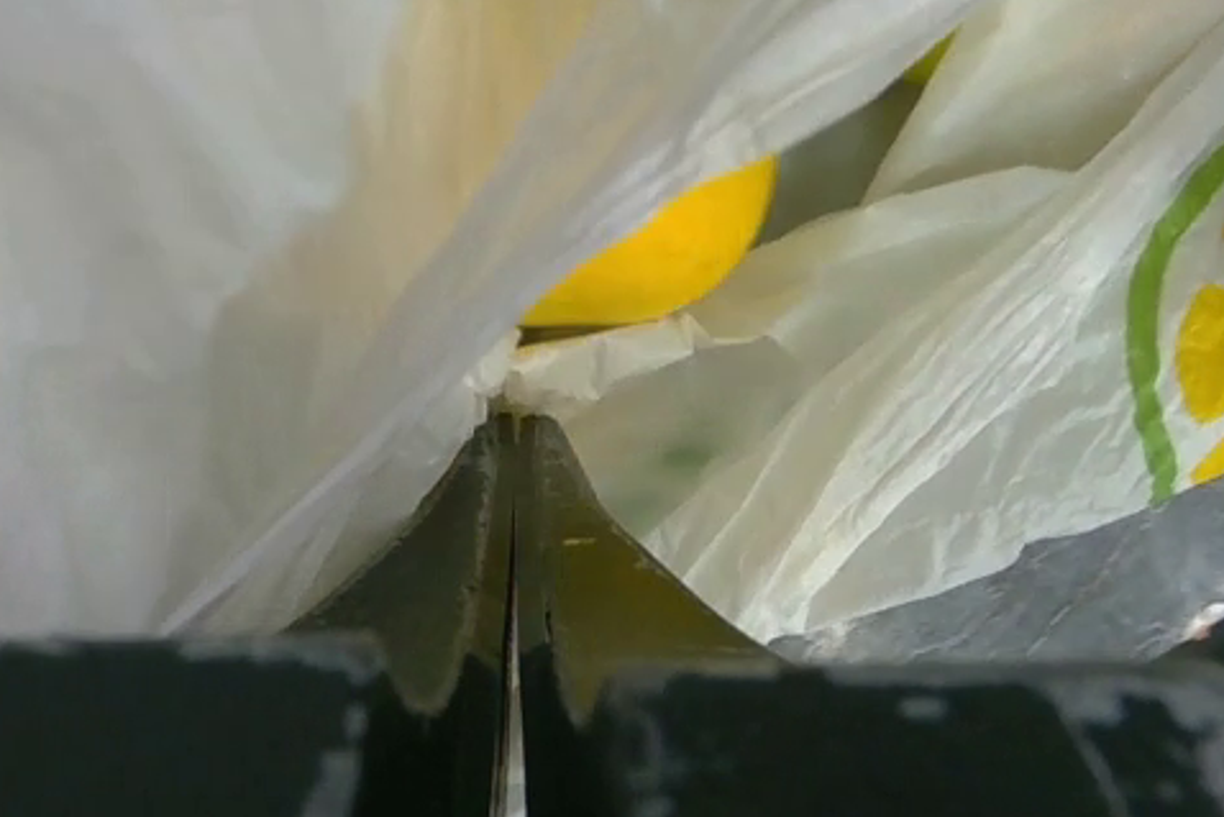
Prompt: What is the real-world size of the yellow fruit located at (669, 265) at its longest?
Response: 0.031 m

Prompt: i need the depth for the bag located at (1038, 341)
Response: 0.142 m

